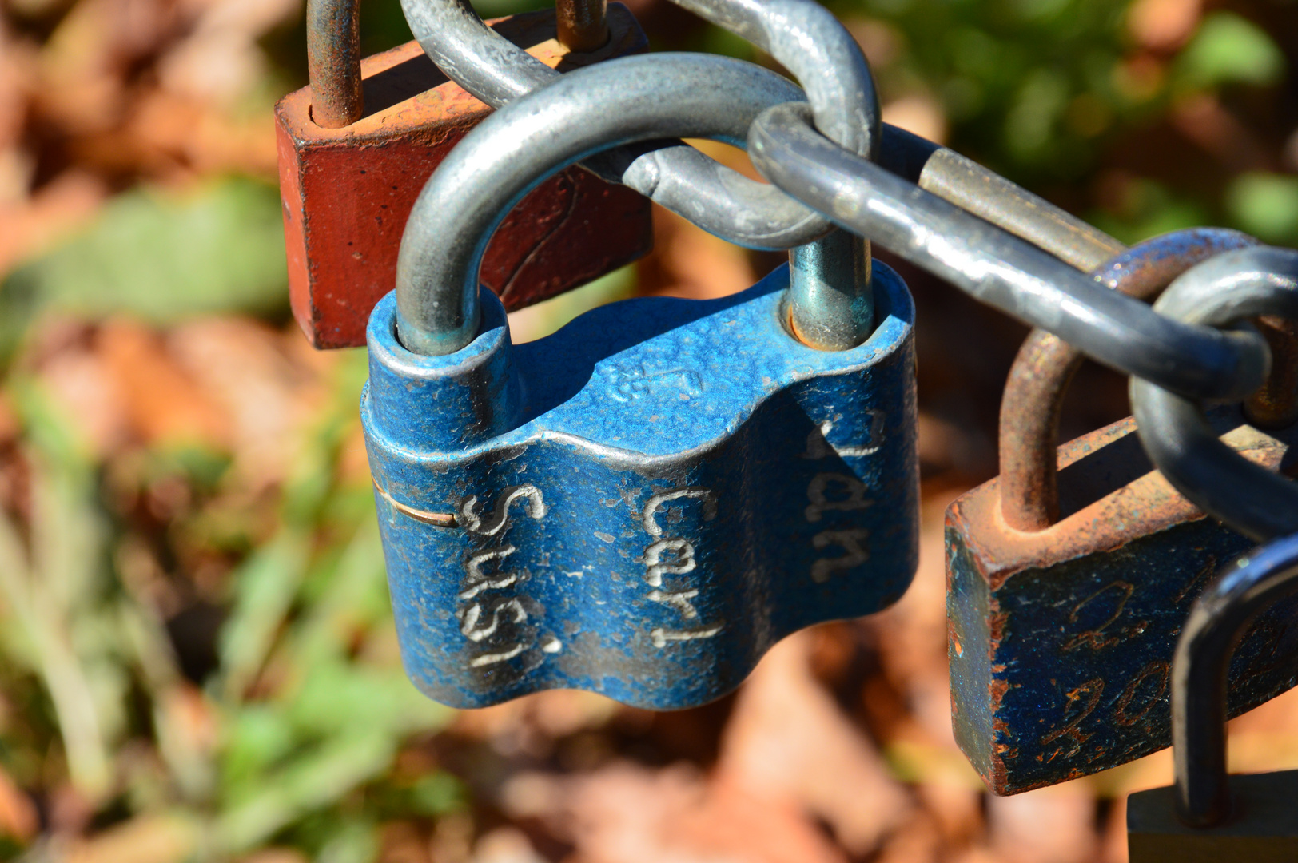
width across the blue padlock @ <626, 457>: 50 mm
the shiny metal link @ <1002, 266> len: 36 mm
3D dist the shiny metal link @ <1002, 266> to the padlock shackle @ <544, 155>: 36 mm
